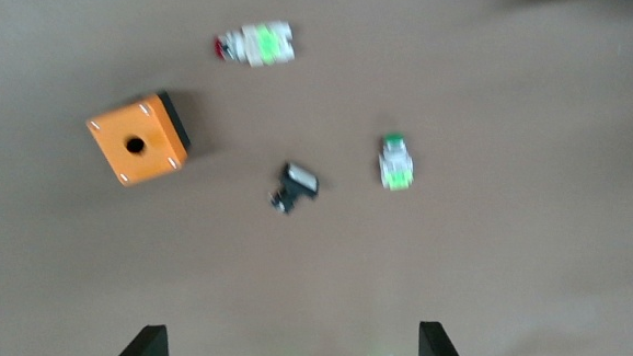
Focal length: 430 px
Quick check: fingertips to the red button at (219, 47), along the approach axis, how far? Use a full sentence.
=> The approach-axis offset between the TCP and the red button at (219, 47) is 31.6 cm.
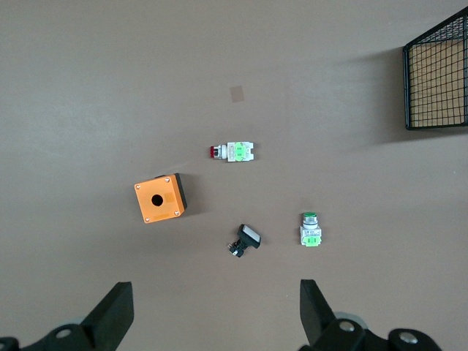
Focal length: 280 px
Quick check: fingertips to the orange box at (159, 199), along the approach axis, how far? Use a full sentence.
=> The approach-axis offset between the TCP and the orange box at (159, 199) is 36.7 cm.
